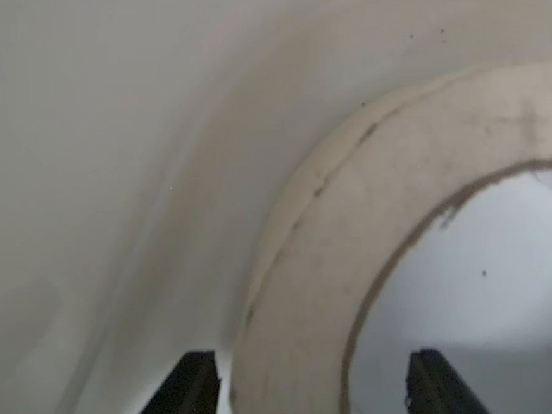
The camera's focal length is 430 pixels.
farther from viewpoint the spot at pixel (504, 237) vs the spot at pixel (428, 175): The spot at pixel (504, 237)
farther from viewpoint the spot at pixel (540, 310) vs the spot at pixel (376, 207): The spot at pixel (540, 310)
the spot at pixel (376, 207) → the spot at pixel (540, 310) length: 75 mm
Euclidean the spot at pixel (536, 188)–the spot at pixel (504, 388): 51 mm
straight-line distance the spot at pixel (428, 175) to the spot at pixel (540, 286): 68 mm
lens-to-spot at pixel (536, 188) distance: 109 mm
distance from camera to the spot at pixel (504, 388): 117 mm
